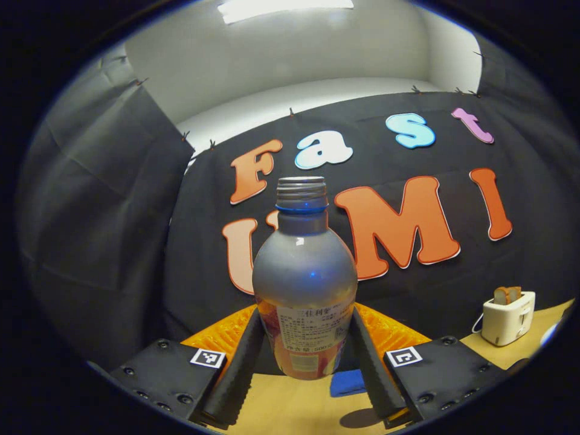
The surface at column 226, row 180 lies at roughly 0.856 m from the camera.
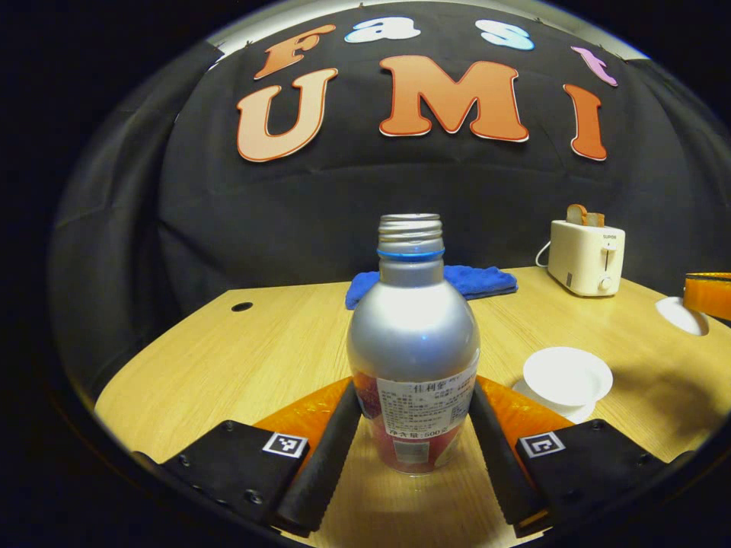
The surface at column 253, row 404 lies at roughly 0.207 m from the camera.
